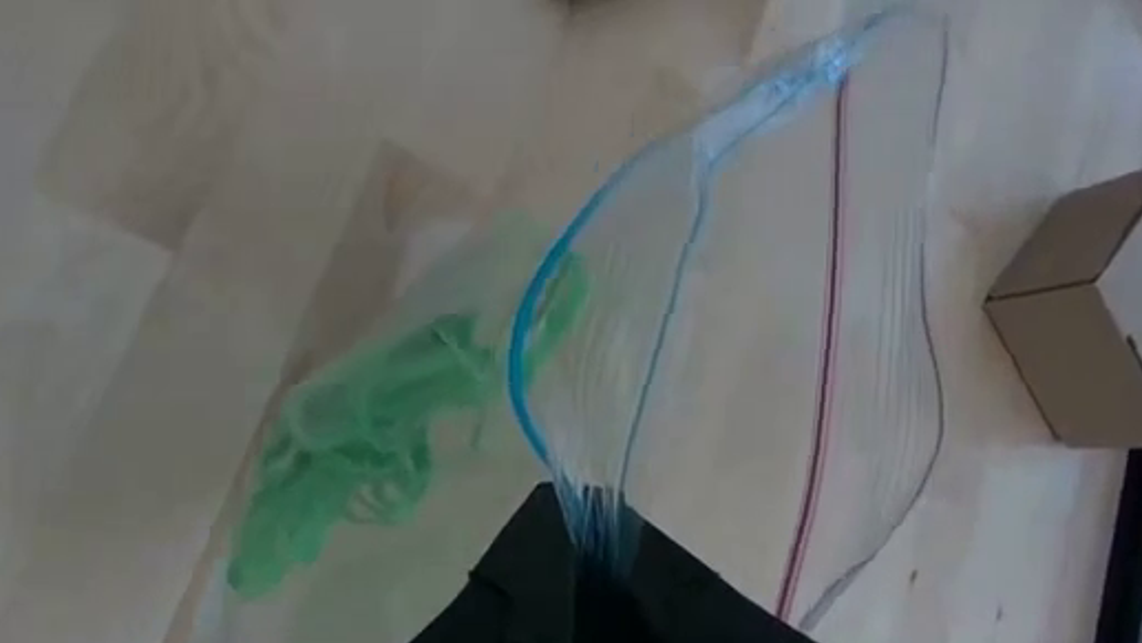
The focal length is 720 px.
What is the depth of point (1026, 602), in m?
0.382
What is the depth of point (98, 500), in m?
0.206
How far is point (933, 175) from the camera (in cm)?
36.6
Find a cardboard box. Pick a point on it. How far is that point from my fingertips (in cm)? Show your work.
Where the fingertips would meet: pixel (569, 520), depth ≈ 10.9 cm
Cardboard box: pixel (1094, 297), depth ≈ 33.4 cm
Forward = object depth − fingertip depth = 33.4 − 10.9 = 22.5 cm
Right of the fingertips ≈ 26.9 cm
Down from the fingertips ≈ -6.6 cm
Total distance = √(forward² + right² + down²) = √(22.5² + 26.9² + (-6.6)²) = 35.7 cm
